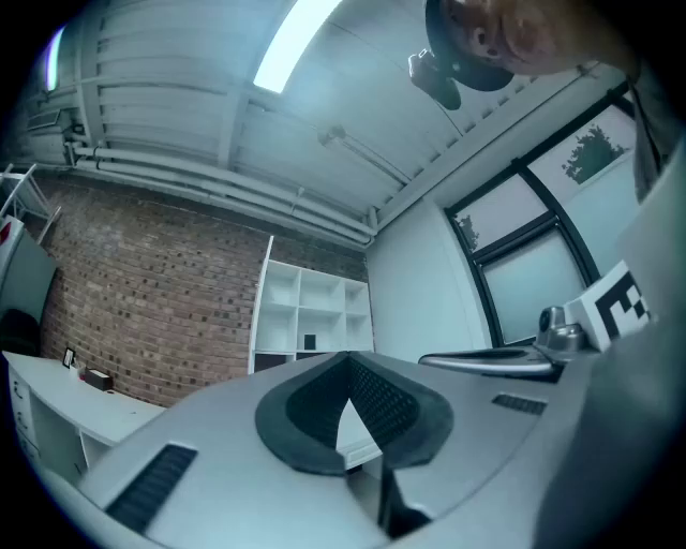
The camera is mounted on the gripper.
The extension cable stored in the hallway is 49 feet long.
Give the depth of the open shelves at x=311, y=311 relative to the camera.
Approx. 125 cm.
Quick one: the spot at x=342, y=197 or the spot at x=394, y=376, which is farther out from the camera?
The spot at x=342, y=197.
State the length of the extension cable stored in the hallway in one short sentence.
The extension cable is 49 feet long.
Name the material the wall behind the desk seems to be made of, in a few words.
Reddish-brown brick
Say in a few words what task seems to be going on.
Someone handling or adjusting a robotic gripper
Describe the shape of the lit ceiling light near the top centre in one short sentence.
The light is a long, narrow rectangle.
